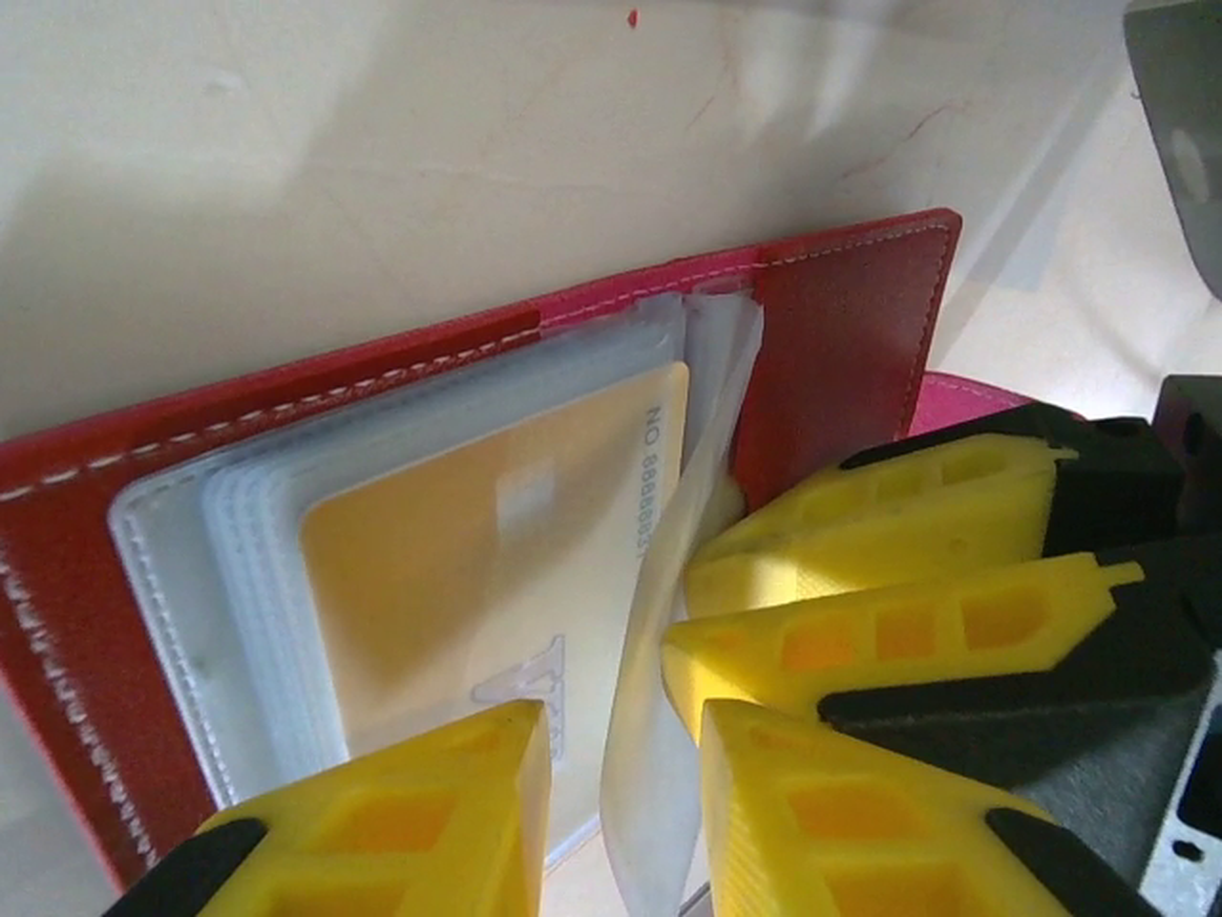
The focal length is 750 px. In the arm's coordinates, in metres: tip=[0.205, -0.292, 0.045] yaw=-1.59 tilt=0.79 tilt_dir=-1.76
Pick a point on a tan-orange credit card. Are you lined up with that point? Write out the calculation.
Tan-orange credit card: at (478, 554)
Spot straight below the gripper: (538, 665)
Gap right in the image ~ -0.006 m
Gap up in the image ~ 0.024 m
Image right, in the arm's axes = (cos(yaw), sin(yaw)) = (cos(-1.59), sin(-1.59)) = (-0.019, -1.000)
Image up, in the arm's axes = (-sin(yaw), cos(yaw)) = (1.000, -0.019)
Move = gap right * image right + gap up * image up = -0.006 * (-0.019, -1.000) + 0.024 * (1.000, -0.019) = (0.024, 0.006) m
New position = tip + move = (0.205, -0.292) + (0.024, 0.006) = (0.229, -0.286) m
Length of the move = sqrt(0.024**2 + 0.006**2) = 0.025 m
Lined up (within 0.02 m)? 0.025 >= 0.02, so no
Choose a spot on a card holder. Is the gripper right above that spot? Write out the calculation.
Card holder: at (841, 344)
Spot straight below the gripper: (538, 665)
Gap right in the image ~ 0.076 m
Gap up in the image ~ 0.022 m
Image right, in the arm's axes = (cos(yaw), sin(yaw)) = (cos(-1.59), sin(-1.59)) = (-0.019, -1.000)
Image up, in the arm's axes = (-sin(yaw), cos(yaw)) = (1.000, -0.019)
Move = gap right * image right + gap up * image up = 0.076 * (-0.019, -1.000) + 0.022 * (1.000, -0.019) = (0.021, -0.076) m
New position = tip + move = (0.205, -0.292) + (0.021, -0.076) = (0.226, -0.368) m
Length of the move = sqrt(0.021**2 + (-0.076)**2) = 0.079 m
Lined up (within 0.02 m)? 0.079 >= 0.02, so no
